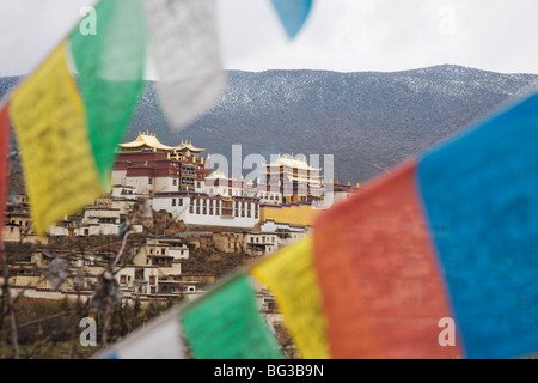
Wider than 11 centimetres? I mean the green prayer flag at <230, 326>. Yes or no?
Yes.
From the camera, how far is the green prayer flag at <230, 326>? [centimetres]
About 261 centimetres.
